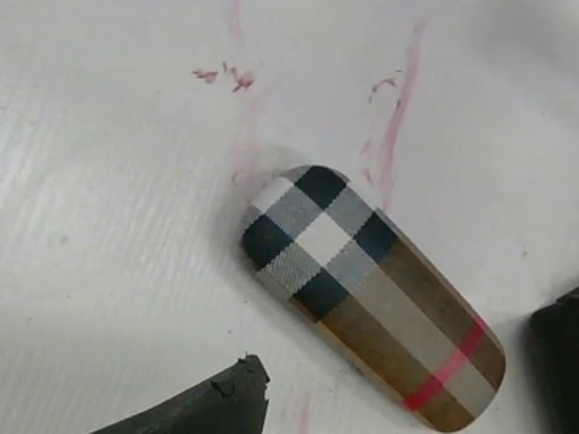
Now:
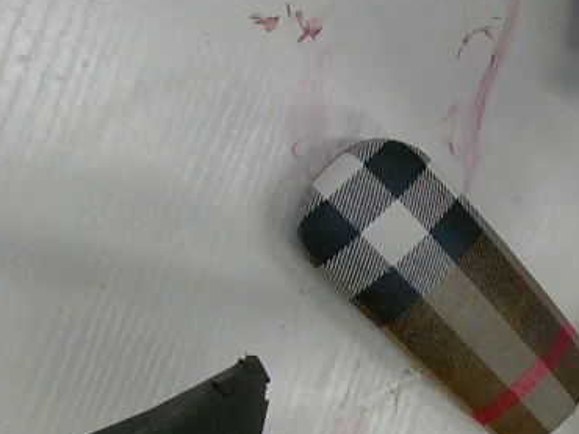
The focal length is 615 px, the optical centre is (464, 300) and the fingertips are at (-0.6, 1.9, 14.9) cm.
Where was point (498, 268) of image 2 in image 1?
[413, 268]
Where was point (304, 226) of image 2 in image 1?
[246, 237]
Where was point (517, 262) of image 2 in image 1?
[430, 264]
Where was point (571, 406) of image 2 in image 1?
[491, 392]
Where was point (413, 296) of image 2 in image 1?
[342, 293]
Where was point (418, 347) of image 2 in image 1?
[350, 338]
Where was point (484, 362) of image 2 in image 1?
[409, 351]
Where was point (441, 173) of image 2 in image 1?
[360, 191]
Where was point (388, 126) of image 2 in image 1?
[314, 157]
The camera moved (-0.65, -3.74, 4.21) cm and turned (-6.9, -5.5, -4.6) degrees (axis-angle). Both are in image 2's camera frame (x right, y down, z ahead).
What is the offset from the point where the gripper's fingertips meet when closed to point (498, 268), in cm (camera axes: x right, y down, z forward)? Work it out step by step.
In image 1: (413, 268)
Lens distortion: small
Without the rotation = (413, 268) rotated by (6.9, 5.5, 4.6) degrees = (478, 191)
Shift in y = 191 - 268 = -77 px
Pixels from centre = 191 - 300 = -109 px
Depth = (focal length * move down - pixels from centre * move ahead) / shift = (615 * (-3.74) - (-109) * 4.21) / (-77) = (-2300.1 - (-458.89)) / (-77) = -1841.21 / (-77) = 23.9 cm
Right of the camera = (x - centre x) * depth / focal length = (498 - 464) * 23.9 / 615 = 1.3 cm
Down from the camera = (y - centre y) * depth / focal length = (268 - 300) * 23.9 / 615 = -1.2 cm
From the fingertips = (right, down, depth) - fingertips = (1.3, -1.2, 23.9) - (-0.6, 1.9, 14.9) = (1.9, -3.1, 9.0) cm
If I closed now, would that point be between the fingertips? no
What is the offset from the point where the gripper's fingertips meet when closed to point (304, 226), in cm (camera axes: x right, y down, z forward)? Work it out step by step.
In image 1: (246, 237)
Lens distortion: small
Without the rotation = (246, 237) rotated by (6.9, 5.5, 4.6) degrees = (315, 149)
Shift in y = 149 - 226 = -77 px
Pixels from centre = 149 - 300 = -151 px
Depth = (focal length * move down - pixels from centre * move ahead) / shift = (615 * (-3.74) - (-151) * 4.21) / (-77) = (-2300.1 - (-635.71)) / (-77) = -1664.39 / (-77) = 21.6 cm
Right of the camera = (x - centre x) * depth / focal length = (304 - 464) * 21.6 / 615 = -5.6 cm
Down from the camera = (y - centre y) * depth / focal length = (226 - 300) * 21.6 / 615 = -2.6 cm
From the fingertips = (right, down, depth) - fingertips = (-5.6, -2.6, 21.6) - (-0.6, 1.9, 14.9) = (-5.0, -4.5, 6.7) cm
If I closed now, would that point be between the fingertips? no
